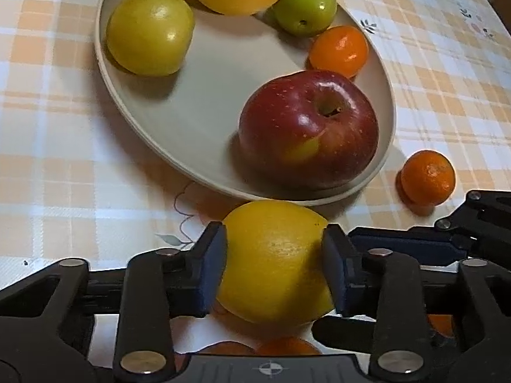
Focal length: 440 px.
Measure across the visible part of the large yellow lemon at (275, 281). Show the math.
Physical size ≈ 5.0 cm
Edge pixels: (272, 328), (282, 200)
Size in pixels = √((282 − 272)² + (328 − 200)²) = 128 px
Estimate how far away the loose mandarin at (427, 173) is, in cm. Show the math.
Physical size ≈ 3.6 cm
Edge pixels: (427, 150), (427, 205)
Size in pixels = 205 − 150 = 55 px
Distance = focal length × physical size ÷ size in pixels = 440 × 3.6 ÷ 55 = 28.8 cm
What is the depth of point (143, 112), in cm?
21.6
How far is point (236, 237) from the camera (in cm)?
15.8
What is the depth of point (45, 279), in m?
0.085
